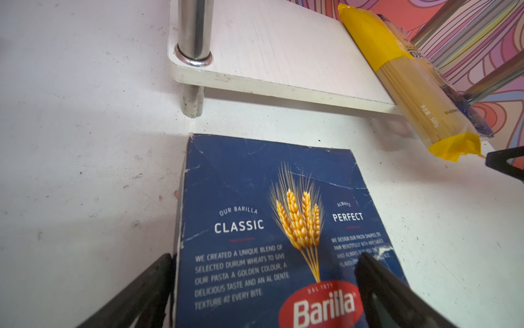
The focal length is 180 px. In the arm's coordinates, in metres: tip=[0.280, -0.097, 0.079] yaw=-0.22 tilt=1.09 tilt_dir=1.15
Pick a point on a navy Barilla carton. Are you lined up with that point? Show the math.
Navy Barilla carton: at (281, 222)
Spot straight below the gripper: (262, 266)
Error right in the picture ≈ 0.012 m
Error up in the picture ≈ 0.021 m
Picture right, in the arm's axes = (cos(yaw), sin(yaw)) = (cos(-0.22), sin(-0.22)) = (0.976, -0.218)
Picture up, in the arm's axes = (-sin(yaw), cos(yaw)) = (0.218, 0.976)
Move = error right × picture right + error up × picture up = 0.012 × (0.976, -0.218) + 0.021 × (0.218, 0.976) = (0.016, 0.018) m
Goal = tip + move = (0.280, -0.097) + (0.016, 0.018) = (0.296, -0.079) m
Distance to move = √(0.016² + 0.018²) = 0.024 m
Lined up (within 0.02 m)? 0.024 ≥ 0.02, so no
